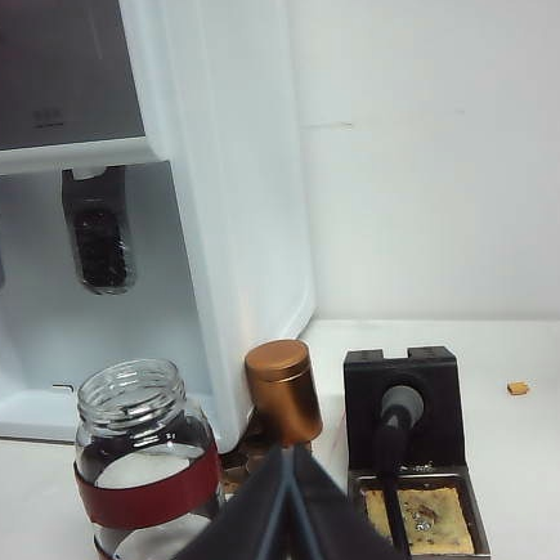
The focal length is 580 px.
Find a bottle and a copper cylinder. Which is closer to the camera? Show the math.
Bottle: pixel (147, 466), depth ≈ 25.2 cm
Copper cylinder: pixel (278, 370), depth ≈ 40.4 cm
Compare the depths: 25.2 < 40.4
Closer to the camera: bottle
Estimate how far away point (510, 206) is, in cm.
53.5
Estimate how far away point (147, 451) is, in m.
0.254
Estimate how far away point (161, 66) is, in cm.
31.7
